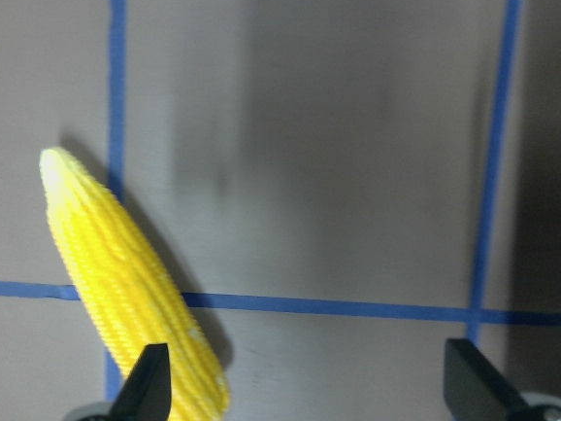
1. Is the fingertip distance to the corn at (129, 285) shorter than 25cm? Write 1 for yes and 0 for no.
1
